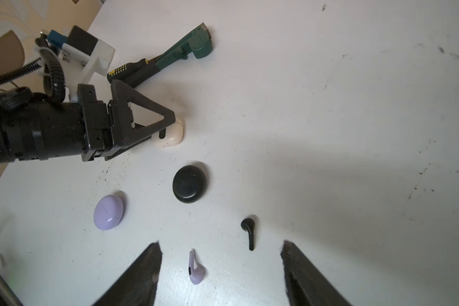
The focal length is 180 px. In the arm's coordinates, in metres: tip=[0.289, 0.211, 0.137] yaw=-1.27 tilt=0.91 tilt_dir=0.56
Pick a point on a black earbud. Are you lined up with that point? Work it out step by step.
Black earbud: pixel (248, 223)
Spot straight below the gripper: (252, 241)
Offset right in the picture ≈ -0.003 m
Offset up in the picture ≈ 0.018 m
Picture right, in the arm's axes = (cos(yaw), sin(yaw)) = (cos(-1.27), sin(-1.27)) = (0.296, -0.955)
Picture up, in the arm's axes = (-sin(yaw), cos(yaw)) = (0.955, 0.296)
Move = offset right · picture right + offset up · picture up = -0.003 · (0.296, -0.955) + 0.018 · (0.955, 0.296) = (0.016, 0.008) m
Goal = tip + move = (0.289, 0.211) + (0.016, 0.008) = (0.305, 0.219) m
Length of the move = √(0.016² + 0.008²) = 0.018 m
Lined up (within 0.02 m)? 0.018 < 0.02, so yes
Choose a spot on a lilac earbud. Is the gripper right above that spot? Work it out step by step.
Lilac earbud: pixel (196, 273)
Spot straight below the gripper: (252, 241)
Offset right in the picture ≈ -0.068 m
Offset up in the picture ≈ -0.033 m
Picture right, in the arm's axes = (cos(yaw), sin(yaw)) = (cos(-1.27), sin(-1.27)) = (0.296, -0.955)
Picture up, in the arm's axes = (-sin(yaw), cos(yaw)) = (0.955, 0.296)
Move = offset right · picture right + offset up · picture up = -0.068 · (0.296, -0.955) + (-0.033) · (0.955, 0.296) = (-0.052, 0.055) m
Goal = tip + move = (0.289, 0.211) + (-0.052, 0.055) = (0.237, 0.266) m
Length of the move = √((-0.052)² + 0.055²) = 0.076 m
Lined up (within 0.02 m)? 0.076 ≥ 0.02, so no
